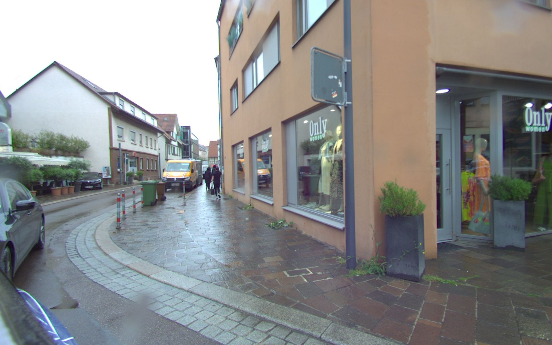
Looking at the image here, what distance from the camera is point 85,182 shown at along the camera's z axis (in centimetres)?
2205

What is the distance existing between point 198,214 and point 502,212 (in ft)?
26.4

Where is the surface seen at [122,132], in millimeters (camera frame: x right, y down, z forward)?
(-15401, -3896, 29509)

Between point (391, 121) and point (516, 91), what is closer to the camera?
point (391, 121)

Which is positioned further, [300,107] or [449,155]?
[300,107]

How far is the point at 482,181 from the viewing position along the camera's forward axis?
5354mm

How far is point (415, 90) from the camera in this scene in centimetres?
419

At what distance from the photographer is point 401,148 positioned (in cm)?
411

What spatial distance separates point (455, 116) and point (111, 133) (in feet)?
93.1

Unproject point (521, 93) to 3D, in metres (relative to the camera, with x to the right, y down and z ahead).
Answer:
(4.47, -1.36, 5.12)

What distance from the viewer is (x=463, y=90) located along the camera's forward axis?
17.4 feet

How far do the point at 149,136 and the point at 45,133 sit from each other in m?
13.3

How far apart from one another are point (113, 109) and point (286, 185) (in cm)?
2517

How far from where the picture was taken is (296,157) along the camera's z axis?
7.07 metres

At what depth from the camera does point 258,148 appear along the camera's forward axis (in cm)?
1073

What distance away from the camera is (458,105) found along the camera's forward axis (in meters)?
5.34

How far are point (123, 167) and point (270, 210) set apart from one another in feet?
83.6

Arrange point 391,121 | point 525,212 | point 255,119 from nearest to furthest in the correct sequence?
point 391,121, point 525,212, point 255,119

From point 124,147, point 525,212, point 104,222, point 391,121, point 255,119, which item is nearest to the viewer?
point 391,121

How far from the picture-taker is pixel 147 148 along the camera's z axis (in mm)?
37492

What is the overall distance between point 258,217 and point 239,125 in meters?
4.43

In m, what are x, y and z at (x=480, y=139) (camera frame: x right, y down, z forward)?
(3.80, -0.57, 5.22)

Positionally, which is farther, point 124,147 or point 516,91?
point 124,147
